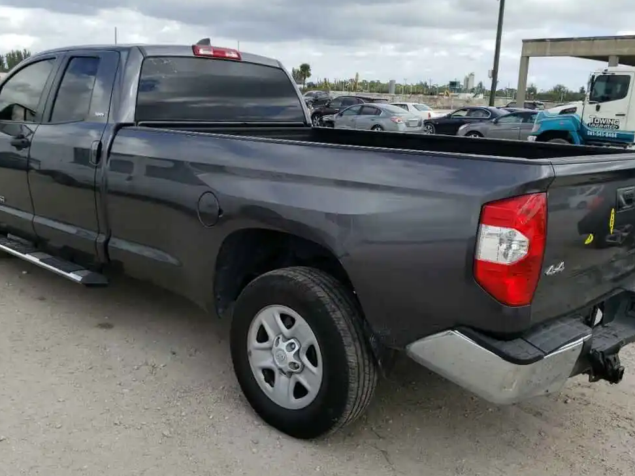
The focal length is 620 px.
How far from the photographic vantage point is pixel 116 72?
3.90 meters

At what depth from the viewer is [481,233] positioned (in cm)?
231

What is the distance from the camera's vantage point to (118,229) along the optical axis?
12.4 feet

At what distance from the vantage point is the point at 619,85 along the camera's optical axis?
17252 millimetres

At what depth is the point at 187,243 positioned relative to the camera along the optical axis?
3.38 metres

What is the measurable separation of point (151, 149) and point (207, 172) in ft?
1.64

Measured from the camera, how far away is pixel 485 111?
24.3 metres

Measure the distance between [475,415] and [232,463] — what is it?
137cm

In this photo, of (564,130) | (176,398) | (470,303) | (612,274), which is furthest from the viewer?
(564,130)

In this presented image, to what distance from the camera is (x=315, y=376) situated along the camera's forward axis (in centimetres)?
289

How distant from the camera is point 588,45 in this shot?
1301 inches

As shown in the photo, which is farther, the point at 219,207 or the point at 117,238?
the point at 117,238

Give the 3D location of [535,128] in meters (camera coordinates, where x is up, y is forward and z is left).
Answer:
(3.01, 17.11, -5.95)

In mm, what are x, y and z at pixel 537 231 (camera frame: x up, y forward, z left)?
(25, 2311, -808)

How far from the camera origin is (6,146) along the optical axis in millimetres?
4628

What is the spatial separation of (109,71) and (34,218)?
4.26ft

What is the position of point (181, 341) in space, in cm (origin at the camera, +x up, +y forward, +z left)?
(-71, 419, 93)

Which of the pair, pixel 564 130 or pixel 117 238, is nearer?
pixel 117 238

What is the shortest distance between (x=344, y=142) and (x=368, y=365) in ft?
8.35

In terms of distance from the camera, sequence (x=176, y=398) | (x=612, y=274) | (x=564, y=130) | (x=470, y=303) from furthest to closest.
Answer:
(x=564, y=130)
(x=176, y=398)
(x=612, y=274)
(x=470, y=303)

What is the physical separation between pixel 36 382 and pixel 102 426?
67 centimetres

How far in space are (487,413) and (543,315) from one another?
1158mm
